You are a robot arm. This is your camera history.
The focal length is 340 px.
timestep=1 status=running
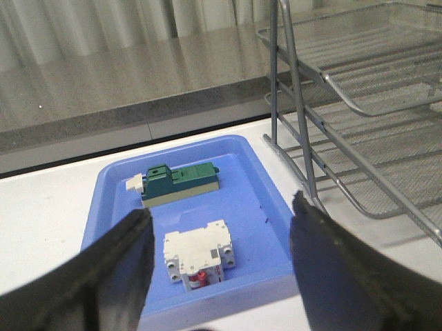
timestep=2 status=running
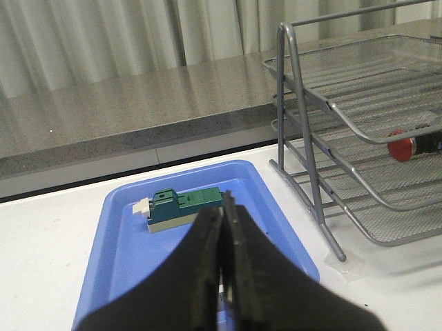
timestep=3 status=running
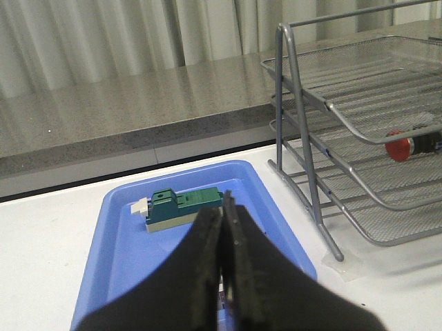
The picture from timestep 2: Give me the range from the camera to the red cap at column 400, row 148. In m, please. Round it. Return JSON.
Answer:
{"value_m": 0.40}
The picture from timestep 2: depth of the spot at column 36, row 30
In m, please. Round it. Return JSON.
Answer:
{"value_m": 1.14}
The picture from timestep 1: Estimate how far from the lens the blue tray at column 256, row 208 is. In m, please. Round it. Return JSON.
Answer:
{"value_m": 0.48}
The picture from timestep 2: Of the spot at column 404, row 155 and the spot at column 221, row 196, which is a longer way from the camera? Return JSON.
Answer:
{"value": "spot at column 221, row 196"}
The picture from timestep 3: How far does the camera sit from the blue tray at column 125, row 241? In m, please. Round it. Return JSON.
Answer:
{"value_m": 0.51}
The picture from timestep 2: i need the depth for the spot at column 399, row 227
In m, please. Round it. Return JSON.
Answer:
{"value_m": 0.42}
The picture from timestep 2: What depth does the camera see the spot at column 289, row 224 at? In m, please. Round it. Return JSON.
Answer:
{"value_m": 0.44}
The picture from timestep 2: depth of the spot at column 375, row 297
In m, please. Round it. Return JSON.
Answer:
{"value_m": 0.36}
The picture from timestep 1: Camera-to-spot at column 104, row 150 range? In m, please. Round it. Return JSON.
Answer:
{"value_m": 0.71}
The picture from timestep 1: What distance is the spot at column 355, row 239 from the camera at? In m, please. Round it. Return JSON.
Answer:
{"value_m": 0.09}
